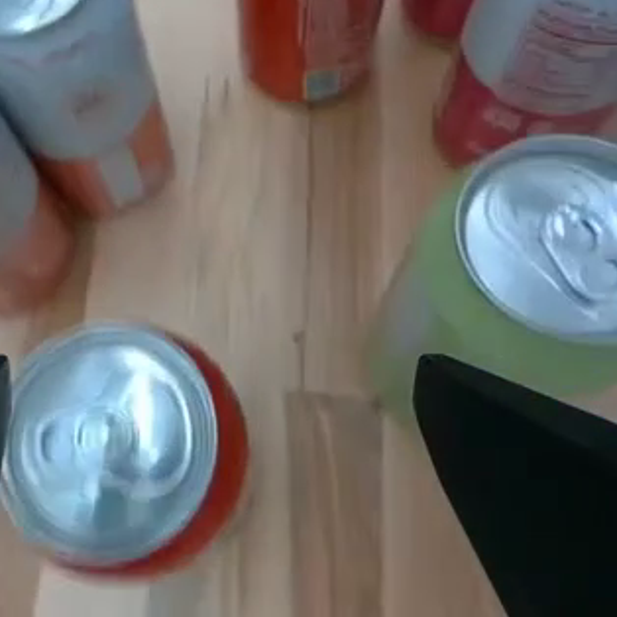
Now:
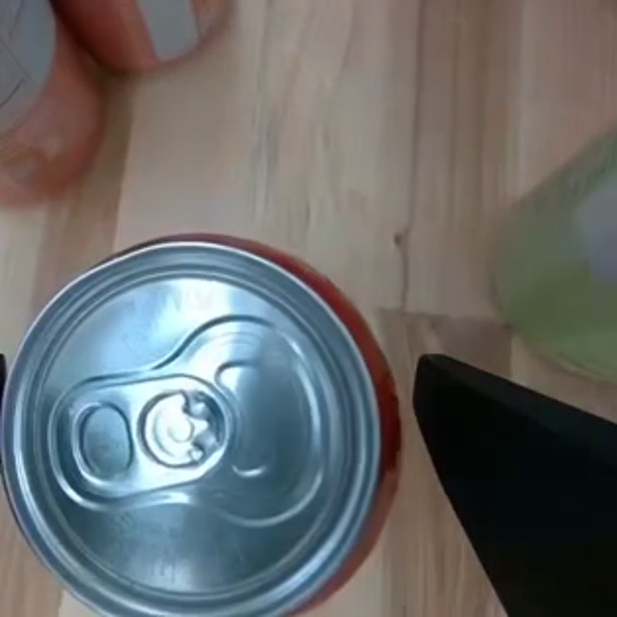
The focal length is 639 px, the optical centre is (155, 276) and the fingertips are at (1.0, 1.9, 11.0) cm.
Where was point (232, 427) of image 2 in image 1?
[132, 439]
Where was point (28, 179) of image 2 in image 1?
[14, 295]
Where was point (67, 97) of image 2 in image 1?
[47, 235]
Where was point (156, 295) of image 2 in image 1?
[90, 360]
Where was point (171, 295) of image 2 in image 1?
[99, 360]
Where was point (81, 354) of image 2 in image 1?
[43, 394]
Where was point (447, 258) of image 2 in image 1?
[332, 352]
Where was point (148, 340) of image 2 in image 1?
[84, 387]
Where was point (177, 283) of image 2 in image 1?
[103, 353]
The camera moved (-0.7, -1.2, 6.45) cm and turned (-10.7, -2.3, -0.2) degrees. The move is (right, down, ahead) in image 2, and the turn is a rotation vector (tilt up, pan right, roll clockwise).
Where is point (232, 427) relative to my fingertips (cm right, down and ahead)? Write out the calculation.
Match in image 1: (132, 439)
Lens distortion: small
Corrected for the turn = (132, 439) rotated by (10.7, 2.3, 0.2) degrees = (158, 316)
Shift in y = 316 - 427 = -111 px
Pixels from centre = 316 - 276 = 40 px
Depth = (focal length * move down - pixels from centre * move ahead) / shift = (639 * (-1.2) - 40 * 6.45) / (-111) = (-766.8 - 258) / (-111) = -1024.8 / (-111) = 9.2 cm
Right of the camera = (x - centre x) * depth / focal length = (232 - 155) * 9.2 / 639 = 1.1 cm
Down from the camera = (y - centre y) * depth / focal length = (427 - 276) * 9.2 / 639 = 2.2 cm
Offset = (right, down, depth) - fingertips = (1.1, 2.2, 9.2) - (1.0, 1.9, 11.0) = (0.1, 0.3, -1.8) cm
Is that point where the fingertips would close? yes
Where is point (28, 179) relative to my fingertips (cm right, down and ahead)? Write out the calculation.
Match in image 1: (14, 295)
Lens distortion: small, but the point shifts too little to triangulate reliably
Estimated depth ~ 21.6 cm
Right of the camera = (x - centre x) * depth / focal length = (28 - 155) * 21.6 / 639 = -4.3 cm
Down from the camera = (y - centre y) * depth / focal length = (179 - 276) * 21.6 / 639 = -3.3 cm
Offset = (right, down, depth) - fingertips = (-4.3, -3.3, 21.6) - (1.0, 1.9, 11.0) = (-5.3, -5.2, 10.6) cm
Is that point where the fingertips would close? no
